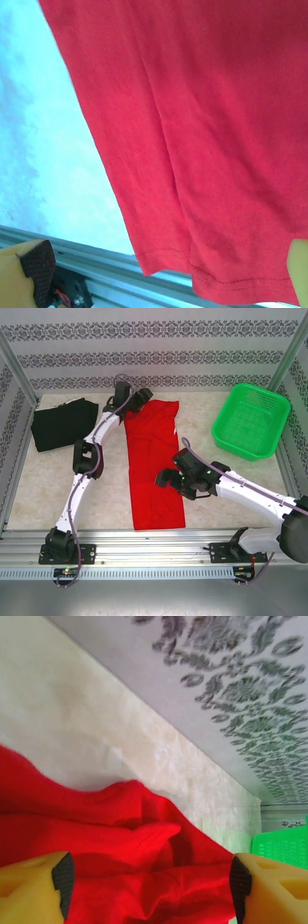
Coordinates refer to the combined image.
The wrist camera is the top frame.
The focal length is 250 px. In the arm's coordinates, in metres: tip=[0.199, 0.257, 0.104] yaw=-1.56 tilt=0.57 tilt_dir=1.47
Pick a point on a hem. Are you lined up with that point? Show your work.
Hem: at (240, 290)
Going straight down, the gripper lands at: (245, 166)
Offset right in the picture: about 0.012 m
Offset up in the picture: about -0.089 m
Picture right, in the arm's axes = (cos(yaw), sin(yaw)) = (cos(-1.56), sin(-1.56)) = (0.011, -1.000)
Picture up, in the arm's axes = (-sin(yaw), cos(yaw)) = (1.000, 0.011)
Move = offset right * picture right + offset up * picture up = 0.012 * (0.011, -1.000) + (-0.089) * (1.000, 0.011) = (-0.089, -0.013) m
New position = tip + move = (0.199, 0.257) + (-0.089, -0.013) = (0.110, 0.244) m
Length of the move = sqrt((-0.089)^2 + (-0.013)^2) = 0.090 m
Lined up (within 0.02 m)? 0.090 >= 0.02, so no
